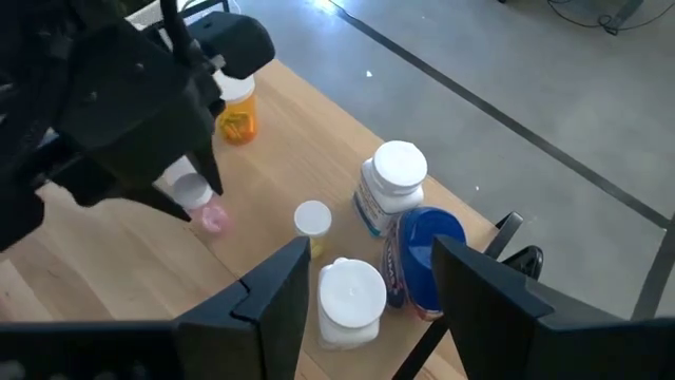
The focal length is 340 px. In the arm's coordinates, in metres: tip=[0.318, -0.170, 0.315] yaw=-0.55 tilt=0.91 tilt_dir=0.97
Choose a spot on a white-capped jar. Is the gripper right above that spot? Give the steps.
White-capped jar: pixel (392, 185)
Spot straight below the gripper: (350, 312)
Error right in the image: about 0.030 m
Error up in the image: about 0.085 m
Image right, in the arm's axes = (cos(yaw), sin(yaw)) = (cos(-0.55), sin(-0.55)) = (0.853, -0.523)
Image up, in the arm's axes = (-sin(yaw), cos(yaw)) = (0.523, 0.853)
Move = error right * image right + error up * image up = 0.030 * (0.853, -0.523) + 0.085 * (0.523, 0.853) = (0.070, 0.057) m
Target = tip + move = (0.318, -0.170) + (0.070, 0.057) = (0.388, -0.113) m
Distance to move = sqrt(0.070^2 + 0.057^2) = 0.090 m
Lined up (within 0.02 m)? 0.090 >= 0.02, so no
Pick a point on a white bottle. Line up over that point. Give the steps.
White bottle: pixel (351, 301)
Spot straight below the gripper: (350, 312)
Error right in the image: about 0.001 m
Error up in the image: about 0.006 m
Image right, in the arm's axes = (cos(yaw), sin(yaw)) = (cos(-0.55), sin(-0.55)) = (0.853, -0.523)
Image up, in the arm's axes = (-sin(yaw), cos(yaw)) = (0.523, 0.853)
Move = error right * image right + error up * image up = 0.001 * (0.853, -0.523) + 0.006 * (0.523, 0.853) = (0.004, 0.005) m
Target = tip + move = (0.318, -0.170) + (0.004, 0.005) = (0.322, -0.165) m
Distance to move = sqrt(0.004^2 + 0.005^2) = 0.006 m
Lined up already (within 0.02 m)? 0.006 < 0.02, so yes
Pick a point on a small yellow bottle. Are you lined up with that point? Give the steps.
Small yellow bottle: pixel (312, 224)
Spot straight below the gripper: (350, 312)
Error right in the image: about -0.024 m
Error up in the image: about 0.063 m
Image right, in the arm's axes = (cos(yaw), sin(yaw)) = (cos(-0.55), sin(-0.55)) = (0.853, -0.523)
Image up, in the arm's axes = (-sin(yaw), cos(yaw)) = (0.523, 0.853)
Move = error right * image right + error up * image up = -0.024 * (0.853, -0.523) + 0.063 * (0.523, 0.853) = (0.012, 0.066) m
Target = tip + move = (0.318, -0.170) + (0.012, 0.066) = (0.330, -0.104) m
Distance to move = sqrt(0.012^2 + 0.066^2) = 0.067 m
Lined up (within 0.02 m)? 0.067 >= 0.02, so no
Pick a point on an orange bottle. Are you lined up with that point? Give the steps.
Orange bottle: pixel (237, 118)
Spot straight below the gripper: (350, 312)
Error right in the image: about -0.097 m
Error up in the image: about 0.174 m
Image right, in the arm's axes = (cos(yaw), sin(yaw)) = (cos(-0.55), sin(-0.55)) = (0.853, -0.523)
Image up, in the arm's axes = (-sin(yaw), cos(yaw)) = (0.523, 0.853)
Move = error right * image right + error up * image up = -0.097 * (0.853, -0.523) + 0.174 * (0.523, 0.853) = (0.008, 0.199) m
Target = tip + move = (0.318, -0.170) + (0.008, 0.199) = (0.326, 0.029) m
Distance to move = sqrt(0.008^2 + 0.199^2) = 0.199 m
Lined up (within 0.02 m)? 0.199 >= 0.02, so no
